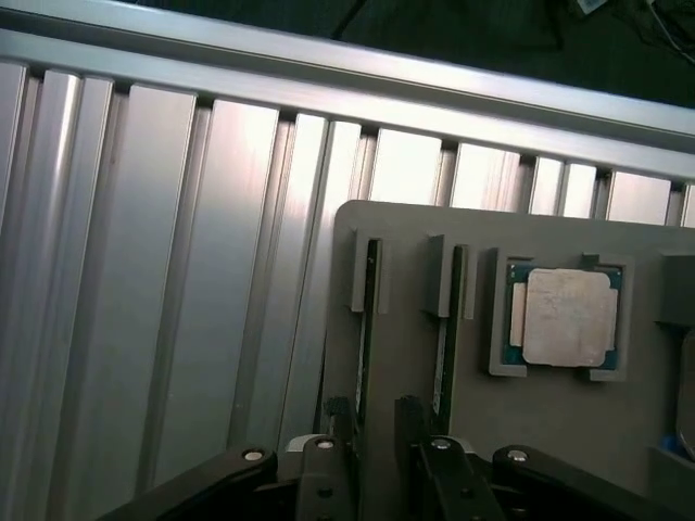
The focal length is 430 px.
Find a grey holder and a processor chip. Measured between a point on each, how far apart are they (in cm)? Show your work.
Grey holder: at (532, 407), depth: about 20.2 cm
Processor chip: at (566, 317), depth: about 18.9 cm
Difference in the image plane: about 4.5 cm
Depth difference = 20.2 - 18.9 = 1.3 cm
Distance = sqrt(difference in the image plane^2 + depth difference^2) = sqrt(4.5^2 + 1.3^2) = 4.7 cm
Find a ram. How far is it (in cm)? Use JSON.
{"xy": [369, 315], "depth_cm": 17.9}
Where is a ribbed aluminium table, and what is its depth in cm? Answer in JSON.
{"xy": [163, 271], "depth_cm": 20.1}
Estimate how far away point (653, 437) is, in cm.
20.6
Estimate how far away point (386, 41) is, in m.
1.036
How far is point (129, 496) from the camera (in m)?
0.200
